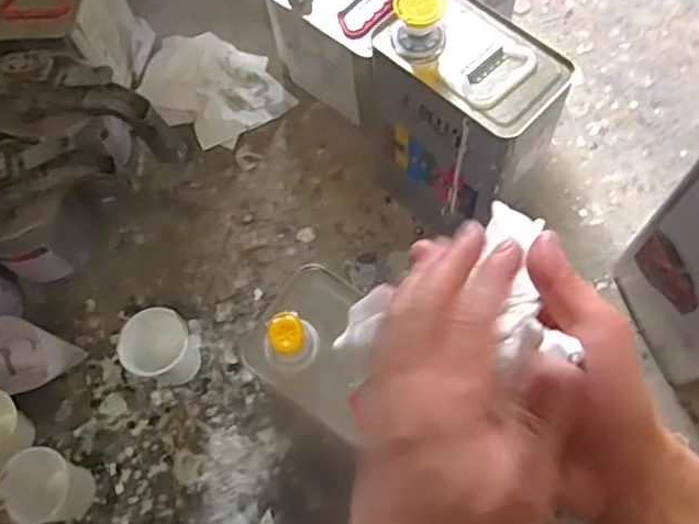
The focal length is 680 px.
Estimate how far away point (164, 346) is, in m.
0.69
